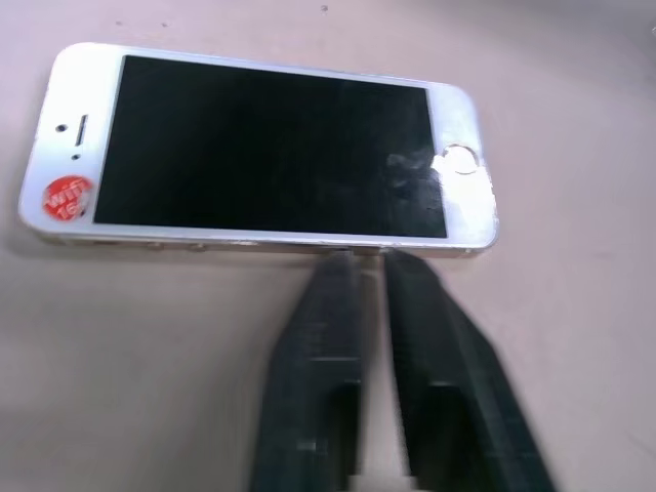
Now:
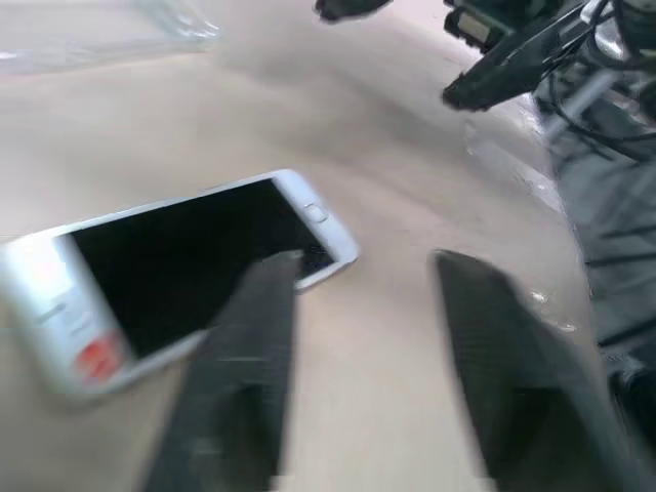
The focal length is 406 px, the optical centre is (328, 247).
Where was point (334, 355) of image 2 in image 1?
[426, 45]
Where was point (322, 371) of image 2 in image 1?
[412, 56]
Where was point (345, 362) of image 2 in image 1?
[438, 51]
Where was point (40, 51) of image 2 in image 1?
out of view
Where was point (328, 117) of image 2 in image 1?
out of view
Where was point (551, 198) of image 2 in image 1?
out of view
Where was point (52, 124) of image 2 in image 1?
out of view
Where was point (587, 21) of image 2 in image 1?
out of view
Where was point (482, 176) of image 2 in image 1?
out of view
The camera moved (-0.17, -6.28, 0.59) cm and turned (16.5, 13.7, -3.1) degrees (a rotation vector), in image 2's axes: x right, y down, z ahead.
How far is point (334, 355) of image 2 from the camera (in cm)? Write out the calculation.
Same point in image 1: (426, 45)
Lens distortion: small
Corrected for the turn = (426, 45) rotated by (-16.5, -13.7, 3.1) degrees = (329, 182)
Parallax in y = 182 - 355 = -173 px
Pixels from centre = 182 - 247 = -65 px
Depth = (focal length · move down - pixels from centre · move ahead) / parallax = (406 · (-6.28) - (-65) · 0.59) / (-173) = (-2549.68 - (-38.35)) / (-173) = -2511.33 / (-173) = 14.5 cm
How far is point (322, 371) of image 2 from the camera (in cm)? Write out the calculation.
Same point in image 1: (412, 56)
Lens distortion: small
Corrected for the turn = (412, 56) rotated by (-16.5, -13.7, 3.1) degrees = (316, 189)
Parallax in y = 189 - 371 = -182 px
Pixels from centre = 189 - 247 = -58 px
Depth = (focal length · move down - pixels from centre · move ahead) / parallax = (406 · (-6.28) - (-58) · 0.59) / (-182) = (-2549.68 - (-34.22)) / (-182) = -2515.46 / (-182) = 13.8 cm
